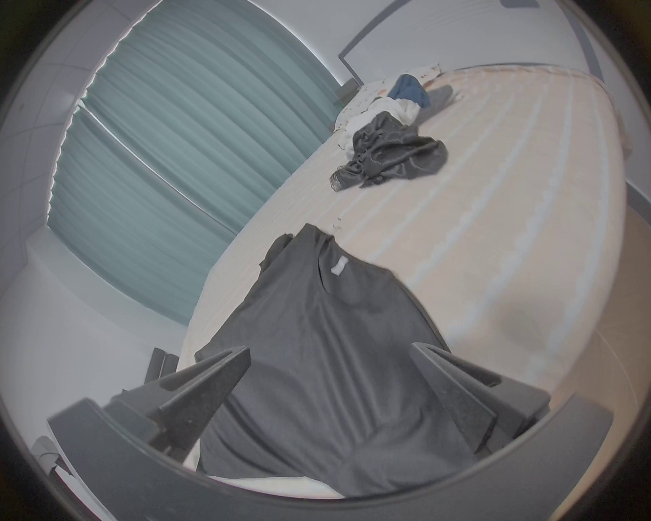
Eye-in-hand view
1. Find the depth of the spot at (348, 288).
24.5 cm
2. Is the spot at (196, 172) at a shallower depth than the spot at (286, 313)? (yes/no)
No
3. Which is further off, the spot at (254, 344) or the spot at (337, 375)?
The spot at (254, 344)
4. How far is the spot at (180, 242) from me, looking through this camera?
148.4 cm
5. Is it more than 22 cm from the camera to the spot at (392, 116)? (yes/no)
Yes
